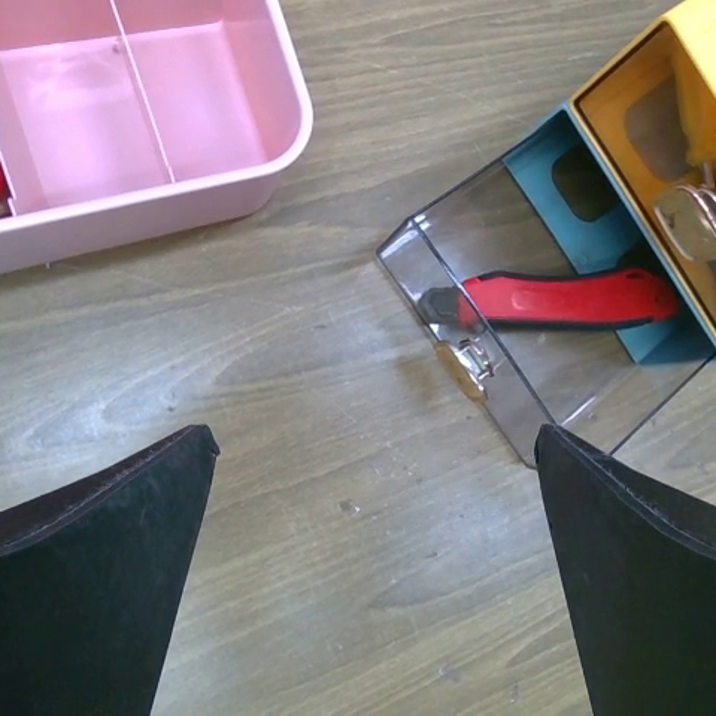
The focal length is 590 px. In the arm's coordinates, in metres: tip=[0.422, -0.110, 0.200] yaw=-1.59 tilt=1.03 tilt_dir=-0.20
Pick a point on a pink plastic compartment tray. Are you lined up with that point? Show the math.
Pink plastic compartment tray: pixel (148, 118)
Where the gripper would land, going straight down: (290, 438)
Gap right in the image ≈ -0.080 m
Gap up in the image ≈ 0.168 m
Image right, in the arm's axes = (cos(yaw), sin(yaw)) = (cos(-1.59), sin(-1.59)) = (-0.019, -1.000)
Image up, in the arm's axes = (-sin(yaw), cos(yaw)) = (1.000, -0.019)
Move = gap right × image right + gap up × image up = -0.080 × (-0.019, -1.000) + 0.168 × (1.000, -0.019) = (0.170, 0.077) m
Target = tip + move = (0.422, -0.110) + (0.170, 0.077) = (0.592, -0.033) m
Distance to move = √(0.170² + 0.077²) = 0.187 m
Lined up (within 0.02 m)? 0.187 ≥ 0.02, so no
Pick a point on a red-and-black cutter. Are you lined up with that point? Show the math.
Red-and-black cutter: pixel (625, 297)
Where the gripper would land, going straight down: (290, 438)
Gap right in the image ≈ 0.195 m
Gap up in the image ≈ 0.084 m
Image right, in the arm's axes = (cos(yaw), sin(yaw)) = (cos(-1.59), sin(-1.59)) = (-0.019, -1.000)
Image up, in the arm's axes = (-sin(yaw), cos(yaw)) = (1.000, -0.019)
Move = gap right × image right + gap up × image up = 0.195 × (-0.019, -1.000) + 0.084 × (1.000, -0.019) = (0.080, -0.197) m
Target = tip + move = (0.422, -0.110) + (0.080, -0.197) = (0.502, -0.307) m
Distance to move = √(0.080² + (-0.197)²) = 0.213 m
Lined up (within 0.02 m)? 0.213 ≥ 0.02, so no
